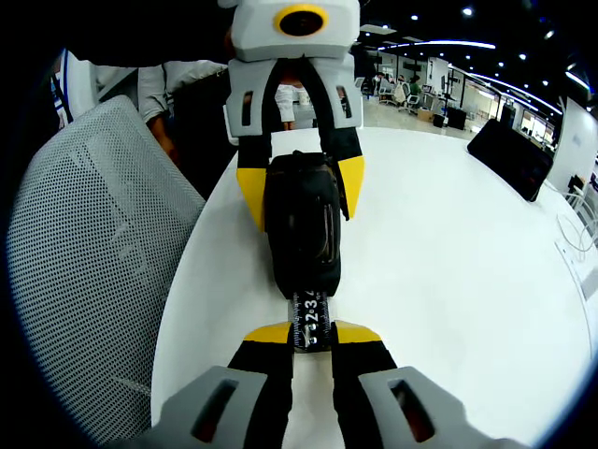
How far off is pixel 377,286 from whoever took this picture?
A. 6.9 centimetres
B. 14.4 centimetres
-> B
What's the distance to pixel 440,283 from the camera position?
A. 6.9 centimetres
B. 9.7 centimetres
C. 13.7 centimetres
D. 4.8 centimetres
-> C
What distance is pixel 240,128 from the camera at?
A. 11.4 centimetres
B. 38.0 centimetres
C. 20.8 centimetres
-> A
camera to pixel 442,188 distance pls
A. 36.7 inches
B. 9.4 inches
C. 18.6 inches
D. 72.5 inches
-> B
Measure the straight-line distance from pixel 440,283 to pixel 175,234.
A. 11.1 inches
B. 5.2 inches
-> A
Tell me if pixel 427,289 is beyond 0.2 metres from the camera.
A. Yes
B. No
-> B
